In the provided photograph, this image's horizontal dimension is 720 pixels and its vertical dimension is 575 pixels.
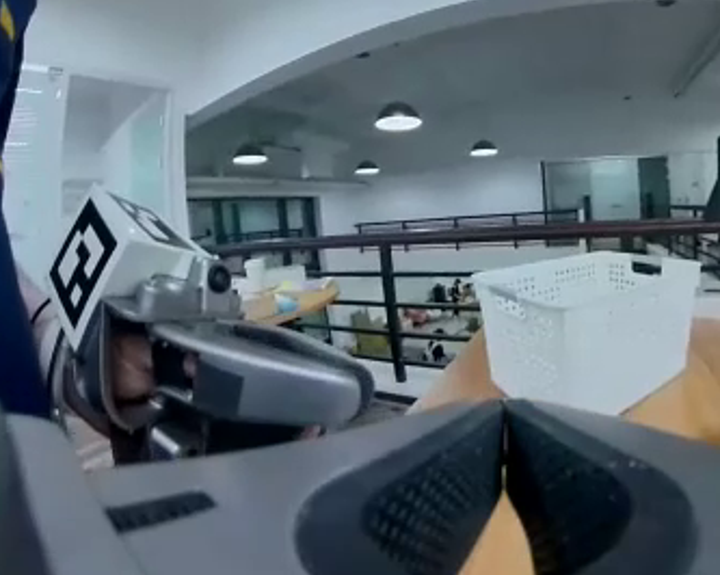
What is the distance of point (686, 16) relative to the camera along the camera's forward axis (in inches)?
62.39

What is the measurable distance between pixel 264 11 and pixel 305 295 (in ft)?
7.01

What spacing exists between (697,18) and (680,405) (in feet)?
15.29

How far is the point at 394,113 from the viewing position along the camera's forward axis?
10.812 ft

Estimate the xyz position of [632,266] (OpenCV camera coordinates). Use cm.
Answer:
(53.9, -2.7, 50.1)

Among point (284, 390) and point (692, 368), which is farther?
point (692, 368)

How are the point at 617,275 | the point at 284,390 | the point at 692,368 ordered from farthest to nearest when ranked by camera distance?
the point at 617,275
the point at 692,368
the point at 284,390

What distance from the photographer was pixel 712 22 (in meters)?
1.45

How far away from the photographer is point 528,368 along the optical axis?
1.418ft

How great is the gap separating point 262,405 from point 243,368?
2.1 cm

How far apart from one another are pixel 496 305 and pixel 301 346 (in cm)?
36.1

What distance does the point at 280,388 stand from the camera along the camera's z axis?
0.18 metres

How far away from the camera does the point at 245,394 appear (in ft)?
0.59

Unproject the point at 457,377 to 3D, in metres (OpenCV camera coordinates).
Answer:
(0.182, 0.183, 0.631)

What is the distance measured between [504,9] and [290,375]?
6.172ft

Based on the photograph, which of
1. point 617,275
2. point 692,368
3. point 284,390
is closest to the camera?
point 284,390

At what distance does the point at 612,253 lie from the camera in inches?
21.54

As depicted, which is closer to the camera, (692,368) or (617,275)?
(692,368)

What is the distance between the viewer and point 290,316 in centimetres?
137.0

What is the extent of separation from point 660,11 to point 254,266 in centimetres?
459.4

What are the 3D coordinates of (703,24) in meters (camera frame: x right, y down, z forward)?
(3.673, -3.160, 1.565)

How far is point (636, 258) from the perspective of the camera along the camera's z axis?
1.603ft
